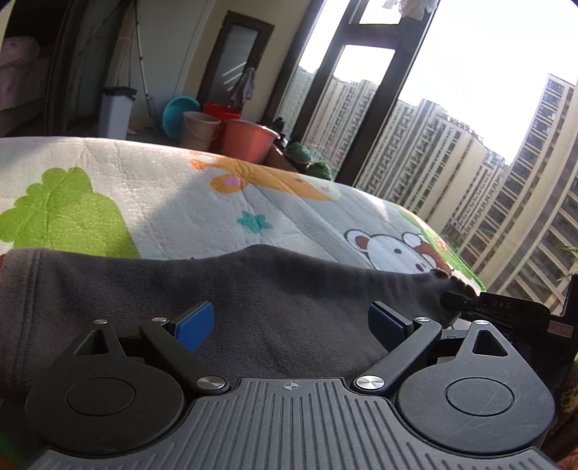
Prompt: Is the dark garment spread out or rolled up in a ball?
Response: It is spread out across the mat.

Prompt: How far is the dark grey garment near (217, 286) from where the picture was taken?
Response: 18.5 centimetres

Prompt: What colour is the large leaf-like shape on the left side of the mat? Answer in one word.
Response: Green

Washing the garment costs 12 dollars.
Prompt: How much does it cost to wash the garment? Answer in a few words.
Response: 12 dollars

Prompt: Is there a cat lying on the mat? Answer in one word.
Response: No

